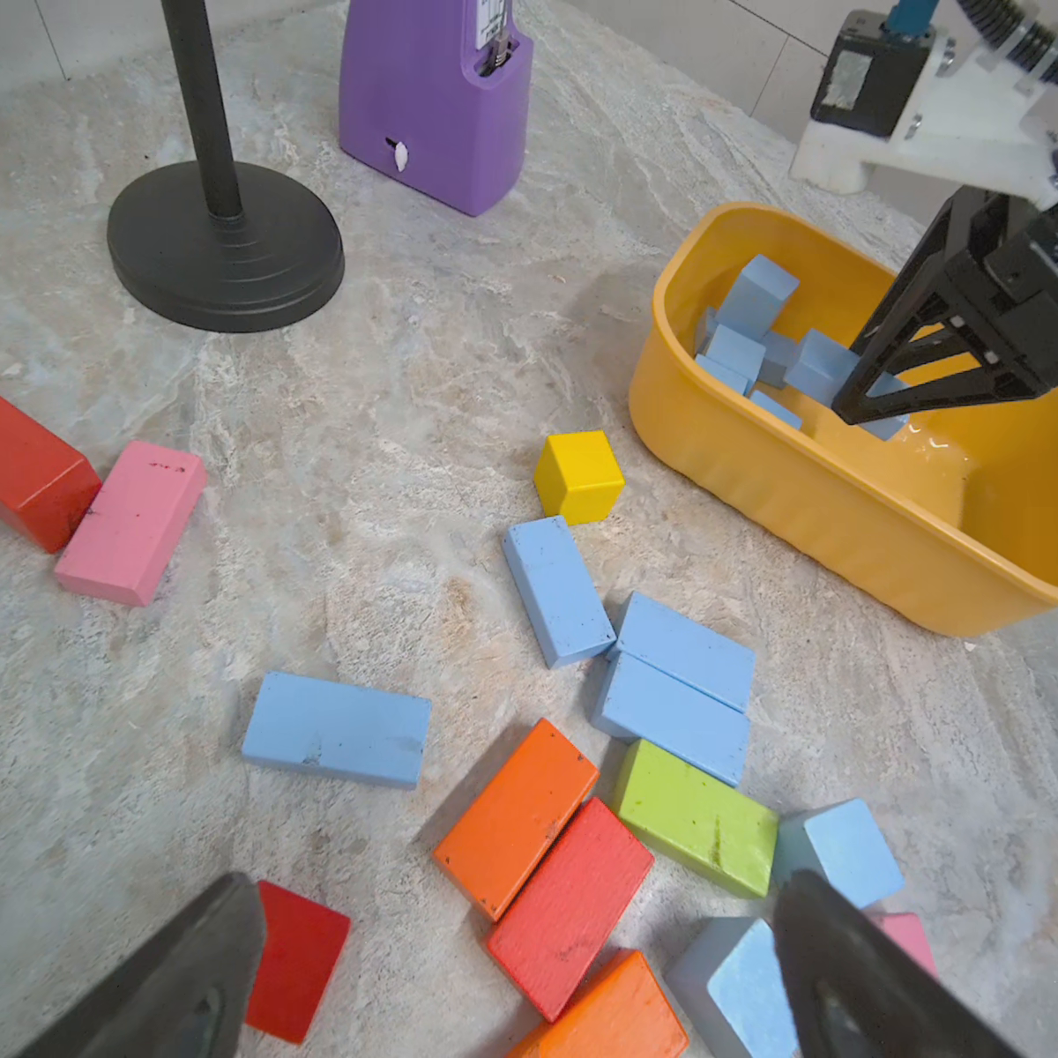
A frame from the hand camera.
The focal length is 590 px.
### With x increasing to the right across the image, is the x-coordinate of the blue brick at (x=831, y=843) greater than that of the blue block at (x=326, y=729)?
yes

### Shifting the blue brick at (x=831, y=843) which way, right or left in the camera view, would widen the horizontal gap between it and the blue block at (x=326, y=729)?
right

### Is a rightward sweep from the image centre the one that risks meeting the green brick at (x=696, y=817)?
yes

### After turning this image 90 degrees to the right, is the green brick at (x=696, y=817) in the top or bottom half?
bottom

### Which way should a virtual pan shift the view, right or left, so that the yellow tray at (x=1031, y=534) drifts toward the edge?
left

